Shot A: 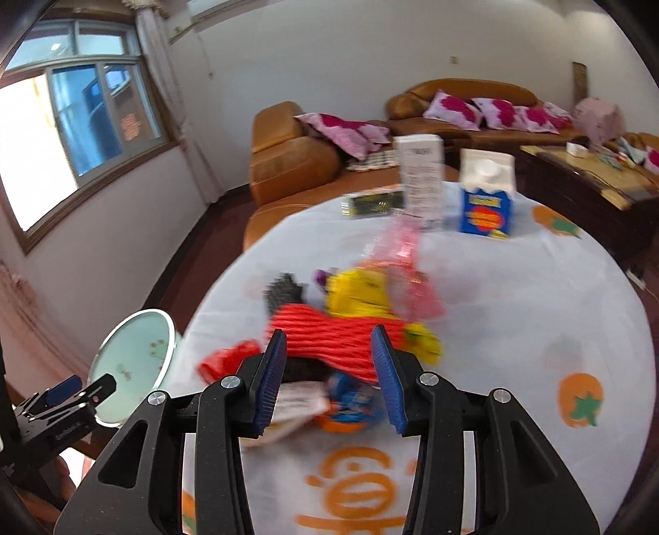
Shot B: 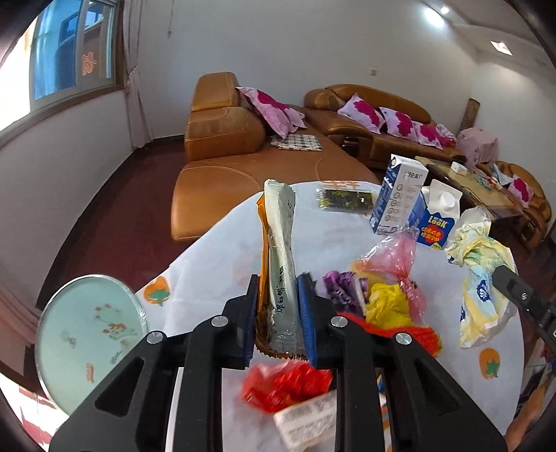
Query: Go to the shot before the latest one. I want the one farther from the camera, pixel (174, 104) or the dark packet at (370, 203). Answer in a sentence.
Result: Out of pixel (174, 104) and the dark packet at (370, 203), the one further from the camera is pixel (174, 104).
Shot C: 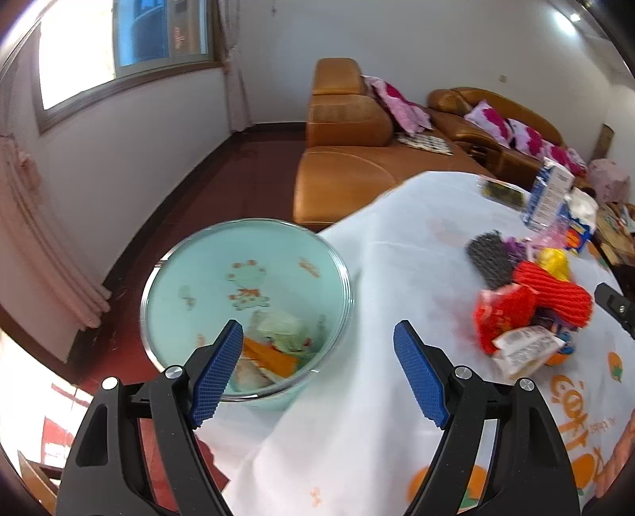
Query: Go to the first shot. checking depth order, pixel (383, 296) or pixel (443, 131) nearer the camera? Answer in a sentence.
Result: Of pixel (443, 131) and pixel (383, 296), the one nearer the lens is pixel (383, 296).
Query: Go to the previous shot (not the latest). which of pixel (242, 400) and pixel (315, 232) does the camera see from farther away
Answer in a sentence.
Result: Between pixel (242, 400) and pixel (315, 232), the one lying at greater depth is pixel (315, 232).
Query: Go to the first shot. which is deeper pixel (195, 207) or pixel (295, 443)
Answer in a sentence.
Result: Looking at pixel (195, 207) and pixel (295, 443), the one further back is pixel (195, 207).
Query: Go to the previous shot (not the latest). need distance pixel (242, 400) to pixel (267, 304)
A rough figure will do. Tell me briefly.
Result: Straight-line distance, pixel (242, 400) to pixel (267, 304): 0.1 m.
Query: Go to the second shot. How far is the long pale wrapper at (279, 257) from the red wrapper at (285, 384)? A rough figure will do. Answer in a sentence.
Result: Between the long pale wrapper at (279, 257) and the red wrapper at (285, 384), the distance is 0.1 m.
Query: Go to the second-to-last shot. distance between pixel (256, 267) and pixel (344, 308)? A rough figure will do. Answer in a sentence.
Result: As the crow flies, pixel (256, 267) to pixel (344, 308) is 0.1 m.
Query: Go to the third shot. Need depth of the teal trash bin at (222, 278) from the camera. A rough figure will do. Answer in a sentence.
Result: Looking through the camera, the teal trash bin at (222, 278) is about 0.3 m away.
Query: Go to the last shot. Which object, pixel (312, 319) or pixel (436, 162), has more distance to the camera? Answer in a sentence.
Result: Of pixel (312, 319) and pixel (436, 162), the more remote from the camera is pixel (436, 162).
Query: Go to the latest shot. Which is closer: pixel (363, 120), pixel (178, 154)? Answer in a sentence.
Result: From the camera's viewpoint, the closer of pixel (363, 120) and pixel (178, 154) is pixel (363, 120).
